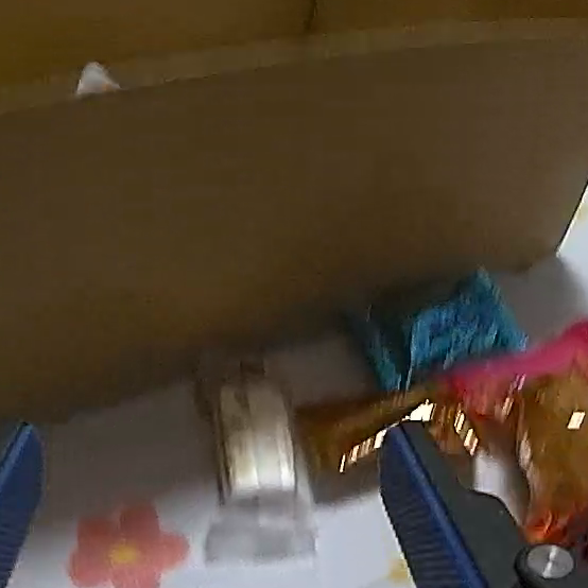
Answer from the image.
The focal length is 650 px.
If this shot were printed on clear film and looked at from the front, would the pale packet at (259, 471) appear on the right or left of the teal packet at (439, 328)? left
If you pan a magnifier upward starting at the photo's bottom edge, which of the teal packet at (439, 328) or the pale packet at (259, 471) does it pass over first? the pale packet
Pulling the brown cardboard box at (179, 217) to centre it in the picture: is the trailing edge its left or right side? left
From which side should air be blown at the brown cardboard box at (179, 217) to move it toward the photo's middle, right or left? left
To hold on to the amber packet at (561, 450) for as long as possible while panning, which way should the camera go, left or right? right
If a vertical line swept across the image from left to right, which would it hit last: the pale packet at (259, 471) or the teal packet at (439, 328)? the teal packet
